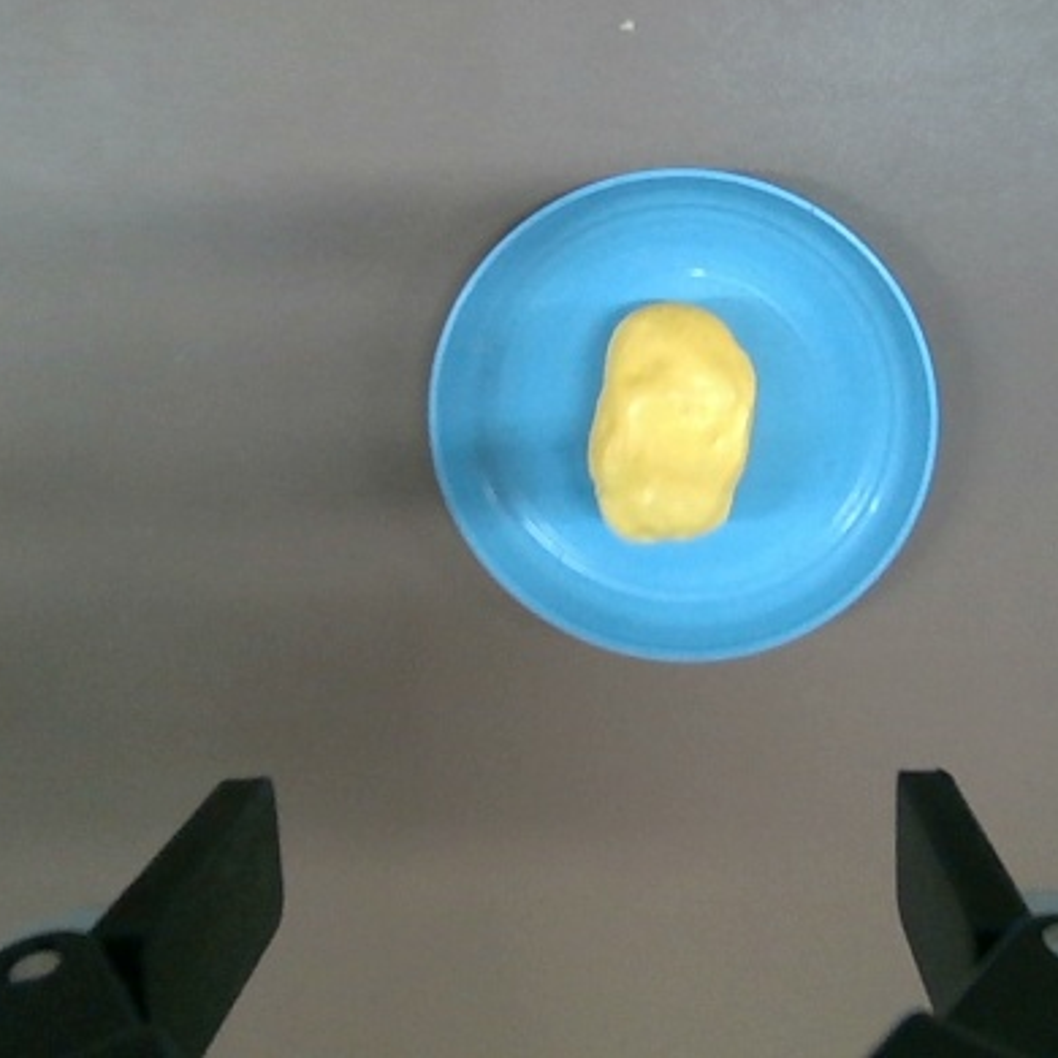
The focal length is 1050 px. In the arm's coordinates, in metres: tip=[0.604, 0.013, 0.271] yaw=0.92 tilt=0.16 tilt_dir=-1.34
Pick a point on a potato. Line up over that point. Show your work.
Potato: at (676, 421)
Spot straight below the gripper: (684, 434)
Error right in the picture ≈ -0.002 m
Error up in the picture ≈ 0.005 m
Picture right, in the arm's axes = (cos(yaw), sin(yaw)) = (cos(0.92), sin(0.92)) = (0.606, 0.796)
Picture up, in the arm's axes = (-sin(yaw), cos(yaw)) = (-0.796, 0.606)
Move = error right × picture right + error up × picture up = -0.002 × (0.606, 0.796) + 0.005 × (-0.796, 0.606) = (-0.005, 0.001) m
New position = tip + move = (0.604, 0.013) + (-0.005, 0.001) = (0.599, 0.014) m
Length of the move = √((-0.005)² + 0.001²) = 0.005 m
Lined up before moving (within 0.02 m)? 0.005 < 0.02, so yes
